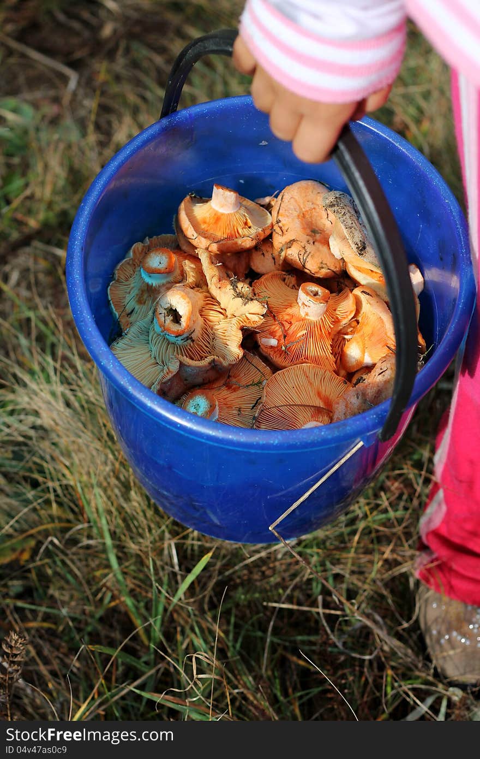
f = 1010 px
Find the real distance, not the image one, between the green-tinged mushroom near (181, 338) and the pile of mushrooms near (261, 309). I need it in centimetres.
5.7cm

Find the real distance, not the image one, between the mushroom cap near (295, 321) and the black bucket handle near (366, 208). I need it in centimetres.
18.6cm

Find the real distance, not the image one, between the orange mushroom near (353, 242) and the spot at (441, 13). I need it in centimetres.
21.0cm

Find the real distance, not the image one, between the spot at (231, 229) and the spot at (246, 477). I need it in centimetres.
19.9cm

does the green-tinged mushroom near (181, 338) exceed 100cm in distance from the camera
No

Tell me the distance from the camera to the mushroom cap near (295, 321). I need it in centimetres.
70.2cm

